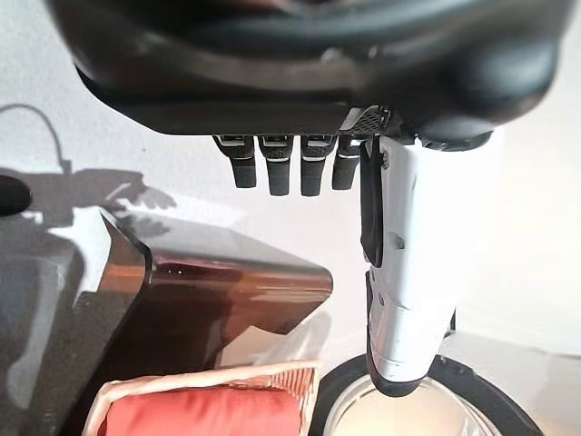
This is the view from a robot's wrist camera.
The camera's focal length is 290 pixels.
Note to self: check how much farther point (196, 174) is from the camera than point (27, 245). Tell me briefly.
Answer: It's 188 mm farther away.
Give me the range from the camera to point (326, 421). Tell me briefly.
Answer: About 458 mm from the camera.
Report the depth value at point (294, 416). Tell me briefly.
Answer: Roughly 321 mm from the viewpoint.
